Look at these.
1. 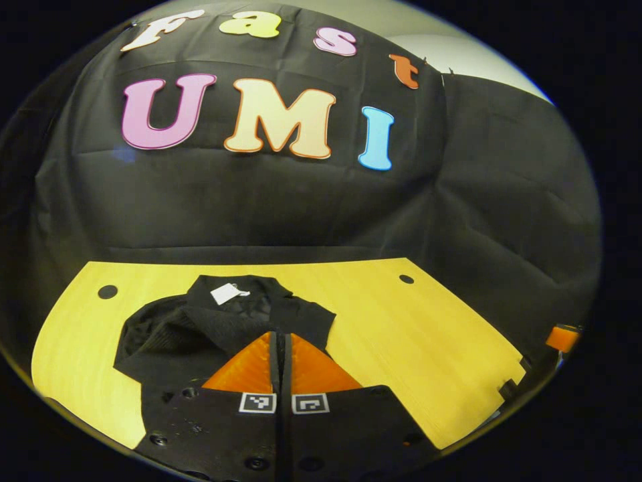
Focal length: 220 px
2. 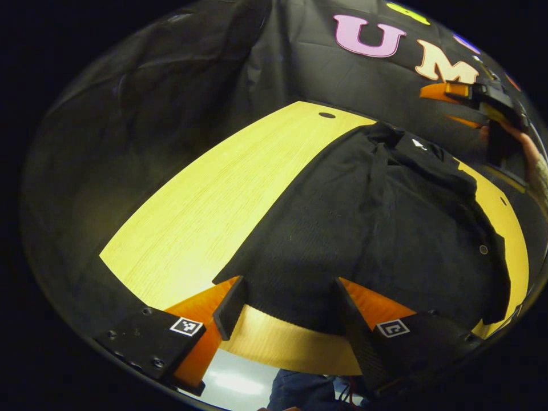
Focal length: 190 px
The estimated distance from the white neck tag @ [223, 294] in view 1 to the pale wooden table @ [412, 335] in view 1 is 40.3 cm.
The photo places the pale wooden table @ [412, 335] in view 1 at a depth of 38.1 cm.
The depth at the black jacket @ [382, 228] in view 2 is 16.8 cm.
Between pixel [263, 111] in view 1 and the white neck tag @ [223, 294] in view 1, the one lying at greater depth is pixel [263, 111] in view 1.
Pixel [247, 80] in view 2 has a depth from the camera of 61.7 cm.
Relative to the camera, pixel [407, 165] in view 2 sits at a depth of 25.6 cm.
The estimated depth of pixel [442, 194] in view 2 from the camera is 21.1 cm.
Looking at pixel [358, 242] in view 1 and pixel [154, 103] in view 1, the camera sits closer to pixel [154, 103] in view 1.
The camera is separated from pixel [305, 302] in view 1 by 40.5 cm.
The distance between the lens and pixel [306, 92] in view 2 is 64.3 cm.
